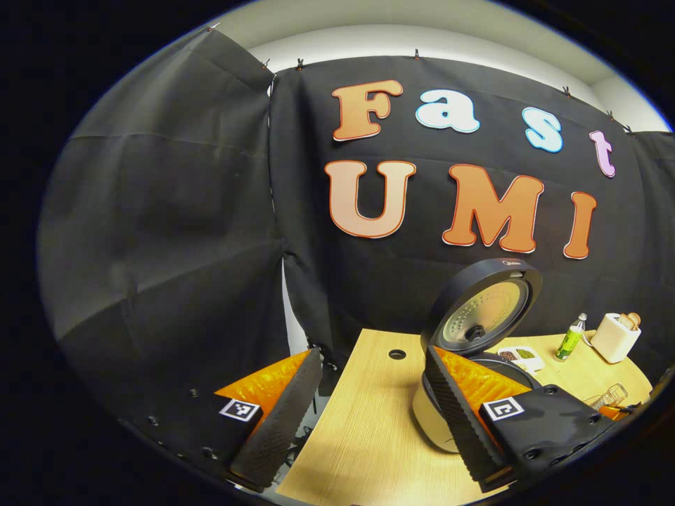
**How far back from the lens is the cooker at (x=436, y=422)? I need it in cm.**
I'd estimate 25.2cm.

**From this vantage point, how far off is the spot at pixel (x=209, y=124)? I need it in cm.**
51.5cm.

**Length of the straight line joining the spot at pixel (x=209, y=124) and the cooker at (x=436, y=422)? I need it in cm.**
I'd say 101.7cm.

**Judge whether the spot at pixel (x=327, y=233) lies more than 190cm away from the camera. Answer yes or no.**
no

